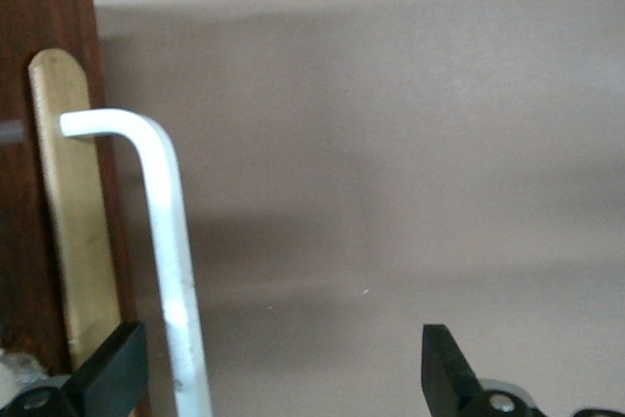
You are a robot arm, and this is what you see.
How far is the white handle @ 153,143 from the end effector fingertips?
3.3 inches
